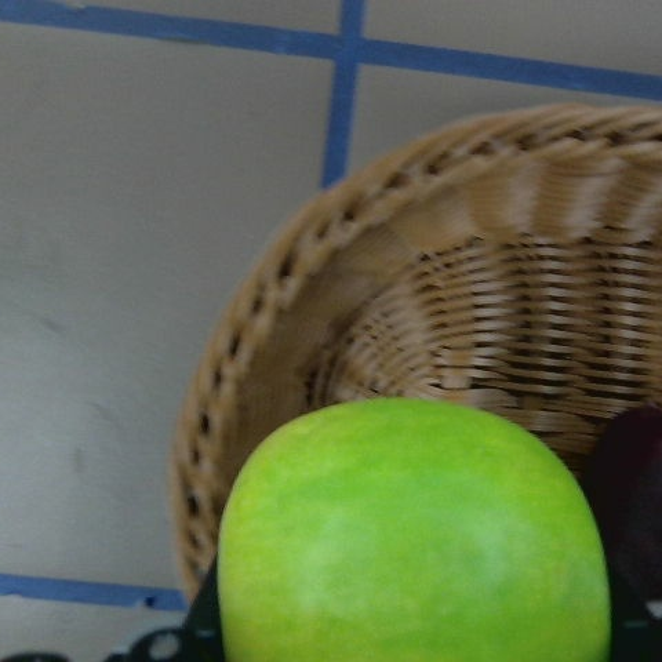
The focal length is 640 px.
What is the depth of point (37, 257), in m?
0.262
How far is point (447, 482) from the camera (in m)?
0.139
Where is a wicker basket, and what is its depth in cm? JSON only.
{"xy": [553, 268], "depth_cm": 26.0}
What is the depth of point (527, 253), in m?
0.259
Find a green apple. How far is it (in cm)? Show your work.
Location: (397, 530)
Endpoints: (221, 530), (596, 530)
Size in the image = 596 - 221 = 375 px
Physical size ≈ 8.7 cm
Depth = focal length × physical size / size in the image = 640 × 8.7 / 375 = 14.8 cm
